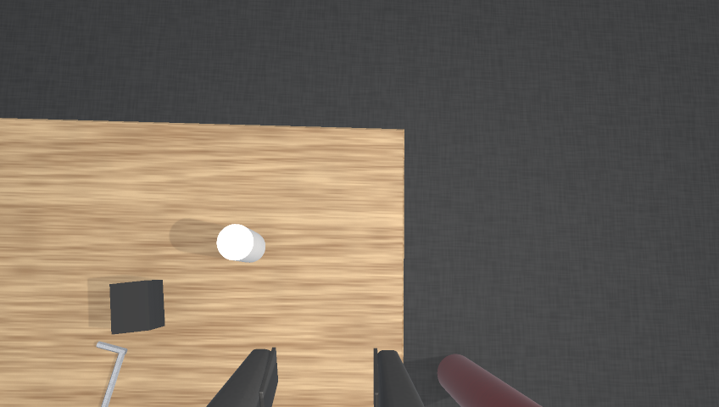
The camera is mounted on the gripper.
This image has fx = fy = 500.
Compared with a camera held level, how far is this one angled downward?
81°

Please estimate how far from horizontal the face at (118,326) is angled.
0°

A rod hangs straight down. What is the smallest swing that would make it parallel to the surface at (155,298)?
0°

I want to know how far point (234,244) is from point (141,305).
4.2 inches

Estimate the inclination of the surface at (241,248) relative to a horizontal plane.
0°

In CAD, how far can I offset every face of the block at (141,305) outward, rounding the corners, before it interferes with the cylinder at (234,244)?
2.9 inches

